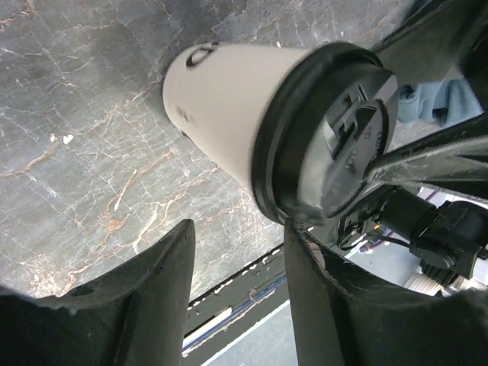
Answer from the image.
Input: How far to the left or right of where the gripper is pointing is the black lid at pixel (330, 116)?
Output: 36 mm to the right
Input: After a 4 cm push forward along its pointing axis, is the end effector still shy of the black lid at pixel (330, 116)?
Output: no
